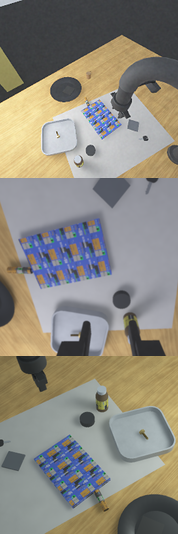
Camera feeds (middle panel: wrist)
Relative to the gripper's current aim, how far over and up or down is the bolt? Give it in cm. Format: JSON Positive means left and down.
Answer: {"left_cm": 10.3, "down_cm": 25.9}
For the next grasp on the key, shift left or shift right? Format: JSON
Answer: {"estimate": "right"}
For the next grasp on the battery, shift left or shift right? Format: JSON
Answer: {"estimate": "left"}
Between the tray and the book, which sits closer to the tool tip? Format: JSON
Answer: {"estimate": "book"}
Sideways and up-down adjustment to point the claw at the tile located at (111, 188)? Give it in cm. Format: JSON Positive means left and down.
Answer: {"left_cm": -0.6, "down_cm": -15.5}
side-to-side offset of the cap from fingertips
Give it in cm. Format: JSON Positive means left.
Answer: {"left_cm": -4.0}
